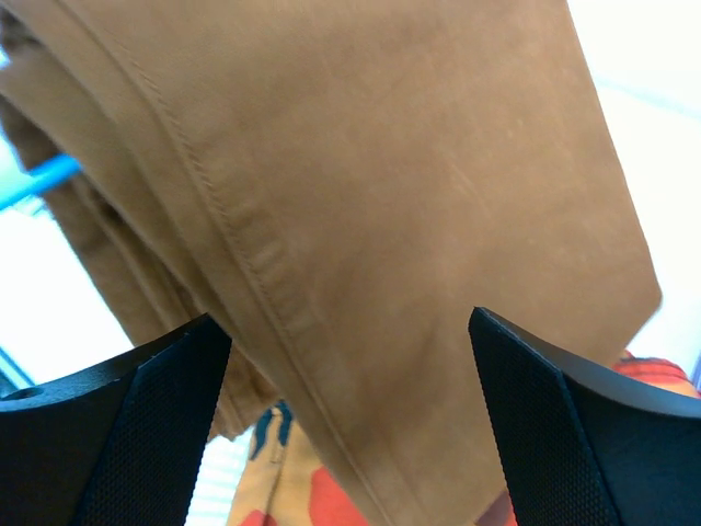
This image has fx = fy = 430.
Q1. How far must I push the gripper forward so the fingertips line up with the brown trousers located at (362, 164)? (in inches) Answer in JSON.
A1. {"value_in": 1.1}

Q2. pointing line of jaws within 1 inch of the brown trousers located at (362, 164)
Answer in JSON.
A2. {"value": false}

